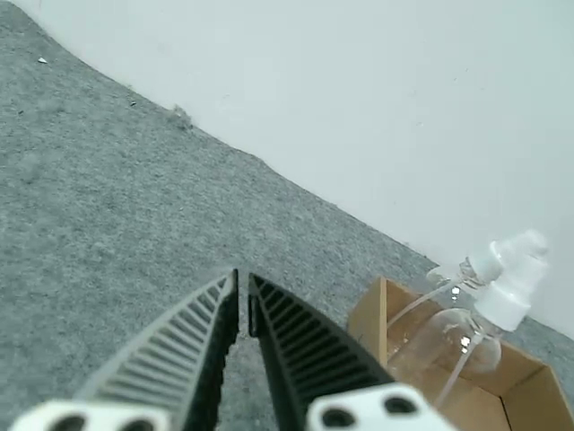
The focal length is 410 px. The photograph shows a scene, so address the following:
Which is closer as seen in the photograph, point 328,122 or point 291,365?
point 291,365

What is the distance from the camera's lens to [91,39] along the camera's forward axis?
42.0 centimetres

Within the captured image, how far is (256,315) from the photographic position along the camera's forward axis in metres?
0.120

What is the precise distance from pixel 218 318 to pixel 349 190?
0.360 meters

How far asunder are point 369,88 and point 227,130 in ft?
0.511

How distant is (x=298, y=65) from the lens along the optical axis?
387 millimetres

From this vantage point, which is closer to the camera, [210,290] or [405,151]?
[210,290]

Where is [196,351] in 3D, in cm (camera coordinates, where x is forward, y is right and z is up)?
(9.3, -1.9, -3.2)

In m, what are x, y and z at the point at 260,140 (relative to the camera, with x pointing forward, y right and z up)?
(0.441, -0.019, 0.080)

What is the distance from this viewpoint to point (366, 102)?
0.389 m

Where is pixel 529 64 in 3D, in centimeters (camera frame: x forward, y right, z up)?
(33.5, 20.7, 12.3)

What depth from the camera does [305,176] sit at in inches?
17.84

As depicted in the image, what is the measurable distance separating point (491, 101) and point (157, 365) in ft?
1.211

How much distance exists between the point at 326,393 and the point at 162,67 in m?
0.407

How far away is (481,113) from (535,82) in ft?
0.154

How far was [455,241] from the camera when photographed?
445mm

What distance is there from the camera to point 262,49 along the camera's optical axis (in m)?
0.388

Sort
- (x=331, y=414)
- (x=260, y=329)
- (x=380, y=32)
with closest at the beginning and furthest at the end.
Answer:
(x=331, y=414)
(x=260, y=329)
(x=380, y=32)

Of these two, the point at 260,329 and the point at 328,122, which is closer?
the point at 260,329

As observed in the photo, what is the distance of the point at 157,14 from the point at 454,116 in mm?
298

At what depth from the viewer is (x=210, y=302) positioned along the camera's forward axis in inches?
4.46

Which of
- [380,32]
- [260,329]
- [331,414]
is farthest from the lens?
[380,32]

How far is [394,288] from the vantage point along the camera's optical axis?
0.296m
